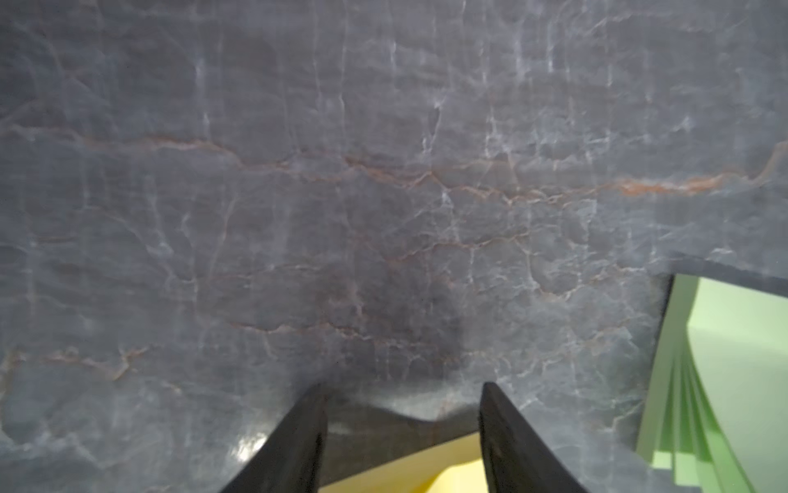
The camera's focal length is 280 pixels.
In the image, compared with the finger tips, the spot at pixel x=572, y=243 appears higher.
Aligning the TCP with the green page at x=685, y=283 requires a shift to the right.
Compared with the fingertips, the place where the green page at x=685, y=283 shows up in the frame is higher.
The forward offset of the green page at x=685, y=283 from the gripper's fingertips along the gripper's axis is 1.3 inches.
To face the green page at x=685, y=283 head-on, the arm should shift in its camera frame up.
